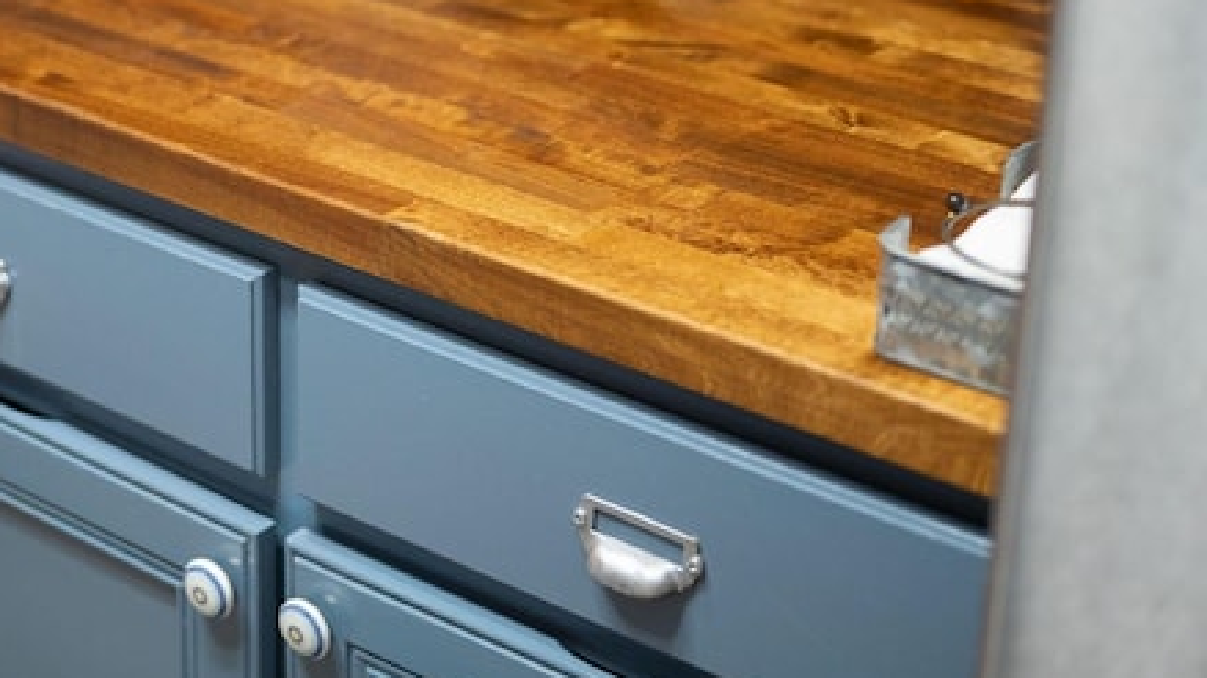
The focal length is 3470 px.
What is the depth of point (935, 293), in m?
1.925
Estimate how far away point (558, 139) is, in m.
2.201
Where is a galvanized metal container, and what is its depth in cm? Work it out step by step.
Position in the image: (949, 307)
Opposite edges: (938, 373), (1012, 152)
Apparent size = √((1012 - 938)² + (373 - 152)²) = 233 px
True size ≈ 12.9 cm
Distance = focal length × true size / apparent size = 3470 × 12.9 / 233 = 192.1 cm
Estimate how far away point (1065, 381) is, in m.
1.754
